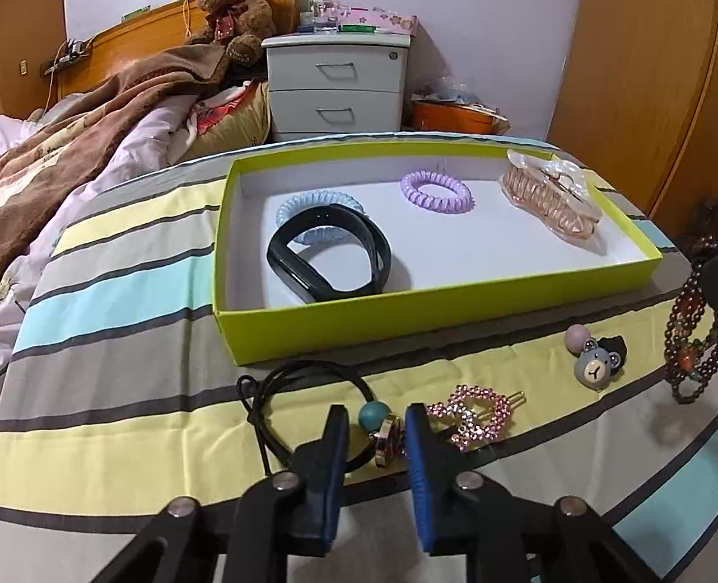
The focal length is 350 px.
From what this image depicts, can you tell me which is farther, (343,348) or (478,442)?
(343,348)

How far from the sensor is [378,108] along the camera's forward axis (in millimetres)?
883

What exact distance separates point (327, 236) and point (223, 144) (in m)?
0.733

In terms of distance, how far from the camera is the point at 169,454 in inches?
4.49

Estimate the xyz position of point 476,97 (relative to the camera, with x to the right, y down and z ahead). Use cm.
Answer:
(45.7, -79.6, 117.0)

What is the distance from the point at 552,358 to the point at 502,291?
4.7 cm

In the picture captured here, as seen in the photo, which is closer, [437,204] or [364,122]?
[437,204]

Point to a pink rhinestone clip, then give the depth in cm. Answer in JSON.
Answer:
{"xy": [478, 417], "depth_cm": 12.5}

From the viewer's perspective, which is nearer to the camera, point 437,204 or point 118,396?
point 118,396

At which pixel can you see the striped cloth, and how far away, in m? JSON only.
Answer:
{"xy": [128, 433], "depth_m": 0.117}

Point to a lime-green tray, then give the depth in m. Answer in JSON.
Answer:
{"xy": [425, 315], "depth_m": 0.148}

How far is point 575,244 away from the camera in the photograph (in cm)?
22.1

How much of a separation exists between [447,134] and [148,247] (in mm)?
326

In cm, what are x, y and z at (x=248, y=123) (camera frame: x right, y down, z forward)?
(-30.7, -47.3, 84.4)

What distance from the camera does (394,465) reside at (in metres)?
0.117

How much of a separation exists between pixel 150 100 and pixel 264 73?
426 millimetres

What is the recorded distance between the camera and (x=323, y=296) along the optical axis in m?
0.151

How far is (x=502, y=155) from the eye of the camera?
10.46 inches

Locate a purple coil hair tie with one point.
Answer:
(436,191)

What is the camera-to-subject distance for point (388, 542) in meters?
0.096

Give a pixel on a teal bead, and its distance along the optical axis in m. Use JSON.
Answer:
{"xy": [372, 415], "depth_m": 0.121}

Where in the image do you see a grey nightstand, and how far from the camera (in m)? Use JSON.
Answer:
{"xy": [336, 87], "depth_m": 0.844}

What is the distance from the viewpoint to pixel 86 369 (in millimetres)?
138
